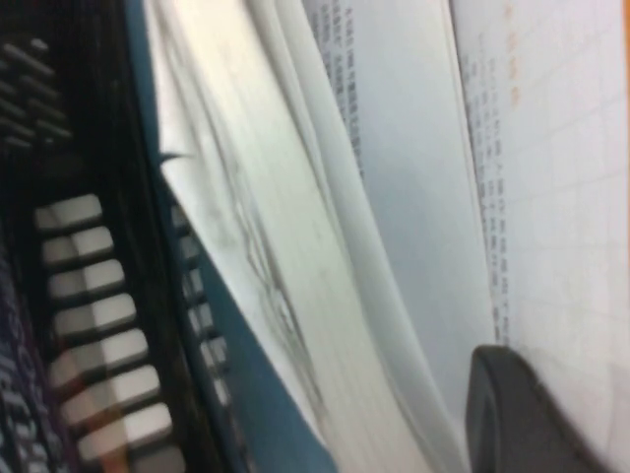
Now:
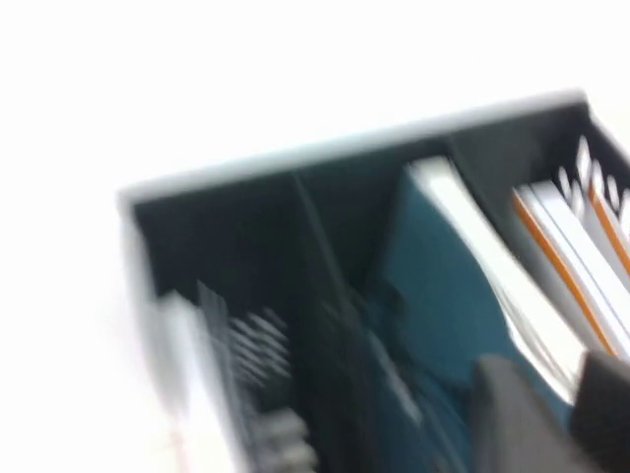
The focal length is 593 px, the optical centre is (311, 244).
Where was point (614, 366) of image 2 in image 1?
on the gripper
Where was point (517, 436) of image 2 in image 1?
on the gripper
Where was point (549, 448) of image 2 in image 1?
on the gripper
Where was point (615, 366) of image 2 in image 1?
on the gripper
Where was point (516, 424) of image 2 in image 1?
on the gripper
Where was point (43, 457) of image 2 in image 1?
out of view
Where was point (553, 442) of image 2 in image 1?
on the gripper
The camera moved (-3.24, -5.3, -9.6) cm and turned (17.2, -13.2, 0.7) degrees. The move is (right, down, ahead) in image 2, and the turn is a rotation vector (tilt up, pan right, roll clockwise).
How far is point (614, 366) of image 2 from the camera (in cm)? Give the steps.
Same point in image 1: it moves with the camera, so can't triangulate
Depth ≈ 10.2 cm
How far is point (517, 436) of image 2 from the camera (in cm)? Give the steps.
Same point in image 1: it moves with the camera, so can't triangulate
Depth ≈ 8.0 cm
